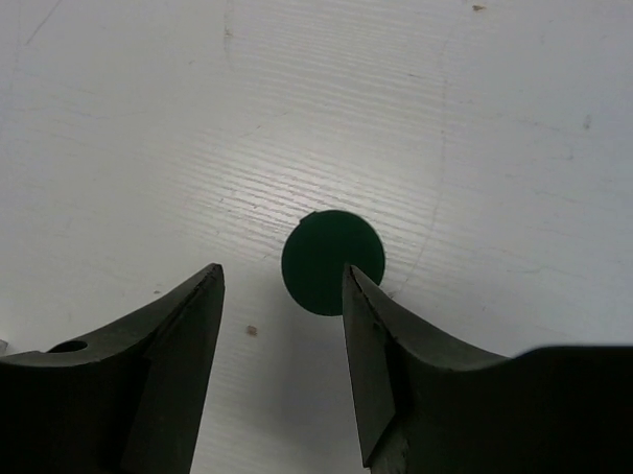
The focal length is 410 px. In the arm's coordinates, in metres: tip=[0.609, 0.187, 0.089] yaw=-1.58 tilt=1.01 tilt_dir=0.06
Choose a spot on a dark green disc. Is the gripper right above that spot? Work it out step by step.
Dark green disc: pixel (330, 239)
Where the gripper would land: (299, 276)
Offset right in the picture ~ 0.016 m
Offset up in the picture ~ 0.019 m
Picture right, in the arm's axes = (cos(yaw), sin(yaw)) = (cos(-1.58), sin(-1.58)) = (-0.009, -1.000)
Picture up, in the arm's axes = (-sin(yaw), cos(yaw)) = (1.000, -0.009)
Move = offset right * picture right + offset up * picture up = 0.016 * (-0.009, -1.000) + 0.019 * (1.000, -0.009) = (0.019, -0.016) m
Goal = tip + move = (0.609, 0.187) + (0.019, -0.016) = (0.628, 0.171) m
Distance to move = sqrt(0.019**2 + (-0.016)**2) = 0.025 m
Lined up (within 0.02 m)? 0.025 >= 0.02, so no
